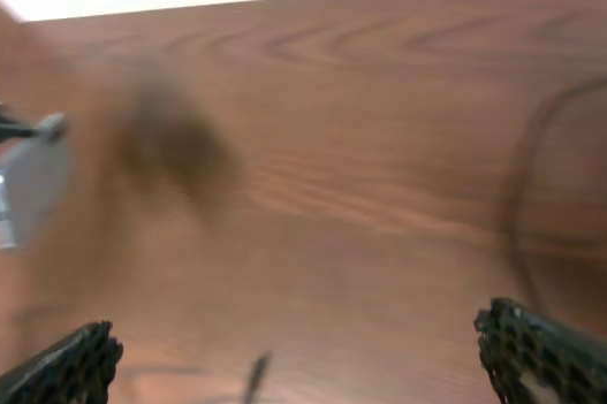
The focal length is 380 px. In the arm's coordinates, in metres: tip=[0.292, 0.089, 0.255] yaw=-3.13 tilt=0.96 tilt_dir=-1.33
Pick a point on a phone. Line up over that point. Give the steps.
Phone: at (23, 180)
Spot straight below the gripper: (381, 388)
Error right in the picture ≈ -0.237 m
Error up in the picture ≈ 0.138 m
Picture right, in the arm's axes = (cos(yaw), sin(yaw)) = (cos(-3.13), sin(-3.13)) = (-1.000, -0.012)
Picture up, in the arm's axes = (-sin(yaw), cos(yaw)) = (0.012, -1.000)
Move = error right × picture right + error up × picture up = -0.237 × (-1.000, -0.012) + 0.138 × (0.012, -1.000) = (0.239, -0.135) m
New position = tip + move = (0.292, 0.089) + (0.239, -0.135) = (0.531, -0.046) m
Distance to move = √(0.239² + (-0.135)²) = 0.274 m
Lined up before the move (within 0.02 m)? 0.274 ≥ 0.02, so no
